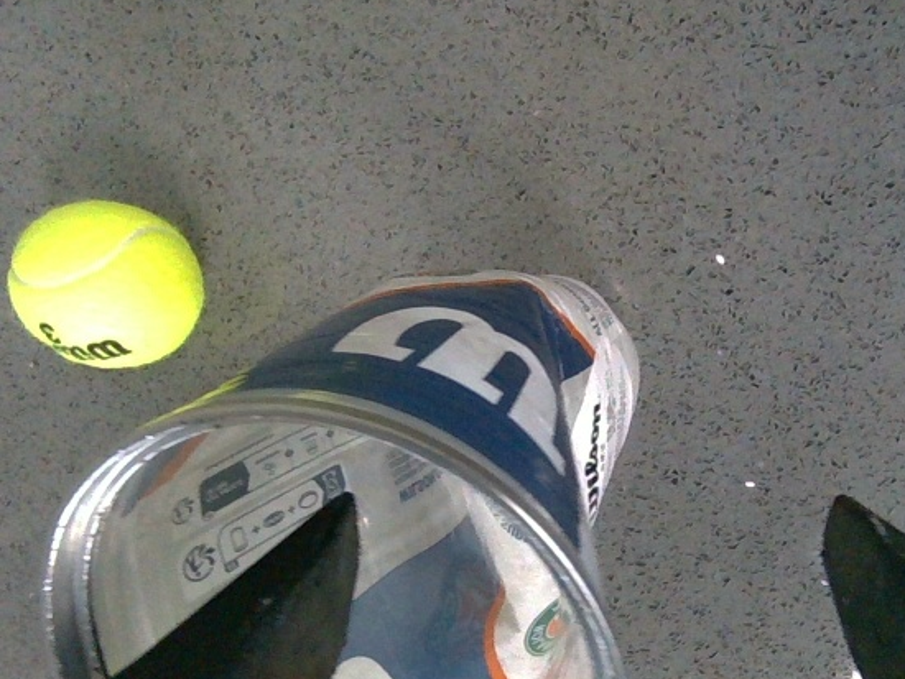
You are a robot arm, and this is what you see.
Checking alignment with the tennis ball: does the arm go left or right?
left
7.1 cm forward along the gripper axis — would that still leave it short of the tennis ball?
Yes
